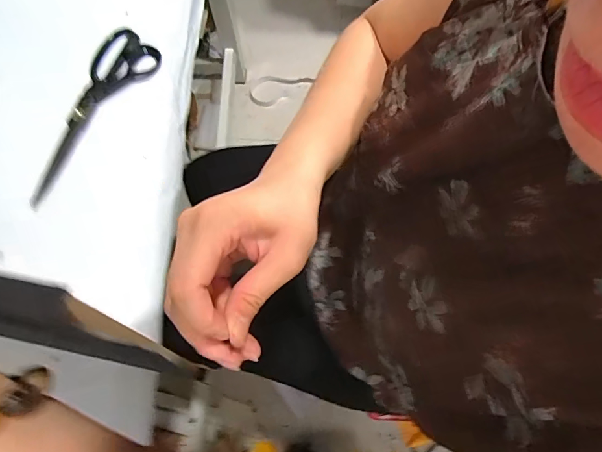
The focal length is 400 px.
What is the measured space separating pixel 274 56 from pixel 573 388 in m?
1.37

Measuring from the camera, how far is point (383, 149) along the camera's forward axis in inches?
11.49

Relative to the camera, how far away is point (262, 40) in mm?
1356

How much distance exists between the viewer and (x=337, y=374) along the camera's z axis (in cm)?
53.8

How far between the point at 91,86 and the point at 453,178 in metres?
0.46

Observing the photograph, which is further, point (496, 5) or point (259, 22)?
point (259, 22)

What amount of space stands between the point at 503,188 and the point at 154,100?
1.469 feet

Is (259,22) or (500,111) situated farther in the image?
(259,22)

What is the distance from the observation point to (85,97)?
0.47 meters

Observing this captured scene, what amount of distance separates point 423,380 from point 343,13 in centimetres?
157.4

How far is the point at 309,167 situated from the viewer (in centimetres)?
27.8

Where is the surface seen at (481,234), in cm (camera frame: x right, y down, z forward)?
(9.6, 0.5, 21.0)

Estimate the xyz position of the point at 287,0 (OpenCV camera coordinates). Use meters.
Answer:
(-0.051, -0.823, 1.446)

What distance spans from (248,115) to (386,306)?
1132mm

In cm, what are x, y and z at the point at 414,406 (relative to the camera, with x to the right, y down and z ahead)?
(7.2, 11.4, 25.0)

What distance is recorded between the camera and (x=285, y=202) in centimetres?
24.1

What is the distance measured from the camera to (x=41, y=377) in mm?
205

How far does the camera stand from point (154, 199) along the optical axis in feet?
1.61

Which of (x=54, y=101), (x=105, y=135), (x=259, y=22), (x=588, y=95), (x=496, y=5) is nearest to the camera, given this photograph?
(x=588, y=95)

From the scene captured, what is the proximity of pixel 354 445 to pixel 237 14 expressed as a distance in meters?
1.37

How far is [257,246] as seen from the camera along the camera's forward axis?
0.778 ft

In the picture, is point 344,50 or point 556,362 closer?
point 556,362

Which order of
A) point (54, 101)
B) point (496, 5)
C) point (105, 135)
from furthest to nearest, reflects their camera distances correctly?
point (54, 101) → point (105, 135) → point (496, 5)
